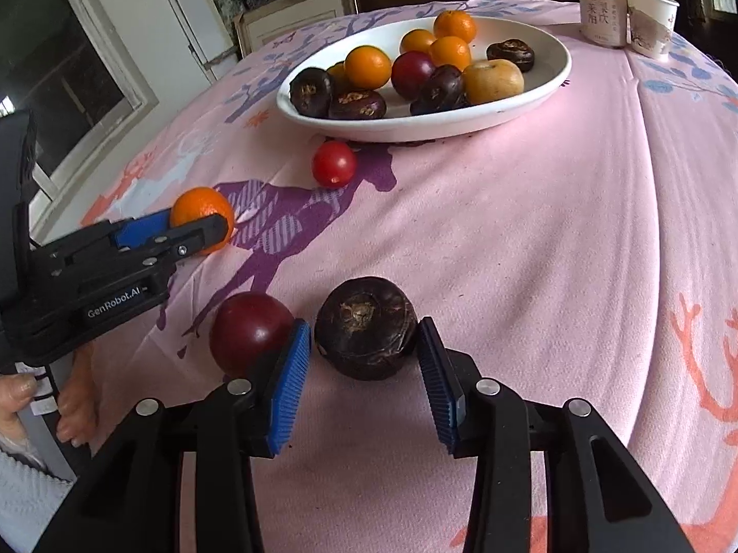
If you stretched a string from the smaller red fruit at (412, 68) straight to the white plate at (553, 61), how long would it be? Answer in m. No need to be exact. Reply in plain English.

About 0.12 metres, straight-line.

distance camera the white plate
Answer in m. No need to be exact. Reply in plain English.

0.19 metres.

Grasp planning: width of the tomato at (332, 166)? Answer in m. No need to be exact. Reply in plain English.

Approximately 0.03 metres.

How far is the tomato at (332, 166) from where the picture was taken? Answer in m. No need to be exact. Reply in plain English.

Somewhere near 0.18 metres.

